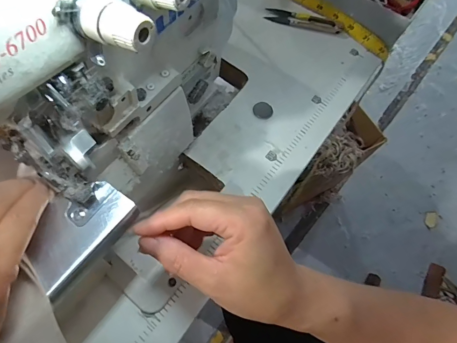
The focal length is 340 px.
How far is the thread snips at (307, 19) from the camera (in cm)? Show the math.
Opposite edges: (265, 15), (342, 30)
True size ≈ 10.6 cm
Size in the image = √((342 - 265)² + (30 - 15)²) = 78 px
Depth = focal length · true size / size in the image = 340 · 10.6 / 78 = 46.2 cm
